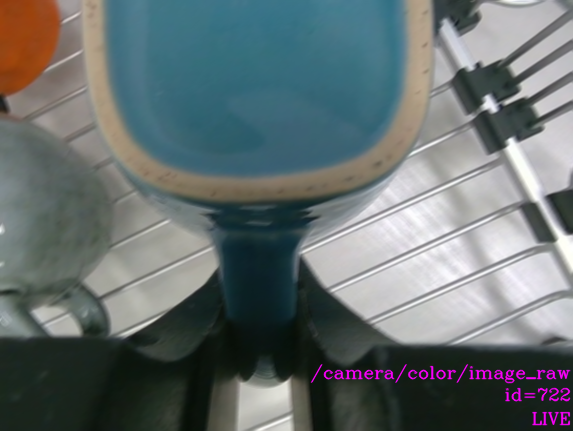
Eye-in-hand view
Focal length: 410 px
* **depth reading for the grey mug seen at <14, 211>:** 15.6 cm
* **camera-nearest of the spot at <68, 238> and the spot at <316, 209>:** The spot at <316, 209>
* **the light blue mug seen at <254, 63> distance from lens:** 5.8 cm
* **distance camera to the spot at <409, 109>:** 6.5 cm
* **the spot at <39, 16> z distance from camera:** 22.3 cm
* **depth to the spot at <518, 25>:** 25.5 cm
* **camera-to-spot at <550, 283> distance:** 24.7 cm
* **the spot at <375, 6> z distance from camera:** 6.0 cm
